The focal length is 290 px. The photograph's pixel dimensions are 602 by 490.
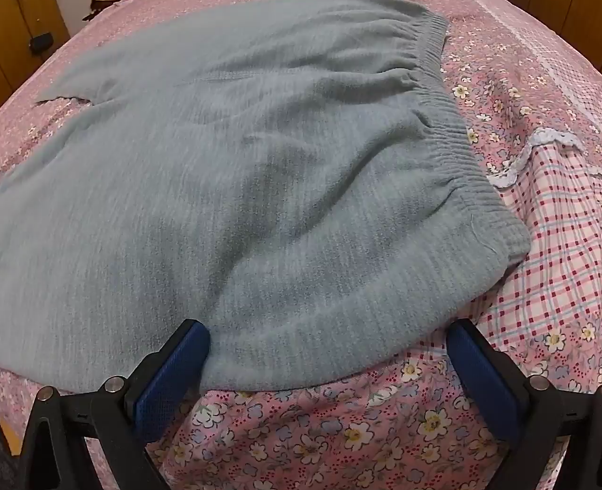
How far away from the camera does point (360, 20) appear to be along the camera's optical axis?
0.602 feet

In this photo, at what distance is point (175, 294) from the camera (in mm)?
114

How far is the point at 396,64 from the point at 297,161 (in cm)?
10.5

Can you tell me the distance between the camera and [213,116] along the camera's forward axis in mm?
150

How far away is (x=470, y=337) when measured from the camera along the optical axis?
89mm

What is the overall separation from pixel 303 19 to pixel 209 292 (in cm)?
21.9

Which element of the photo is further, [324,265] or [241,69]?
[241,69]

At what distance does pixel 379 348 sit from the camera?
0.322 ft

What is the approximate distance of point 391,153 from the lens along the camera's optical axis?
0.130 m

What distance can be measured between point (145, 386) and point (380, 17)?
0.287 m

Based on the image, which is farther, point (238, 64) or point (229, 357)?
point (238, 64)

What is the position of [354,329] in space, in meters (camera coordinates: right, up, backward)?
(0.019, -0.031, -0.101)

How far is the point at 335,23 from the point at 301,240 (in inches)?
7.27

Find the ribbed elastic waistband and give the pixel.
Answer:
[451,129]

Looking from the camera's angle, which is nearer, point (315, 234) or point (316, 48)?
point (315, 234)

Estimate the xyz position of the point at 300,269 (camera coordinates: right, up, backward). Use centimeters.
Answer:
(0.0, -0.9, -11.2)

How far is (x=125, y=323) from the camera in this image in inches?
4.23

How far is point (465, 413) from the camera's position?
8.2cm
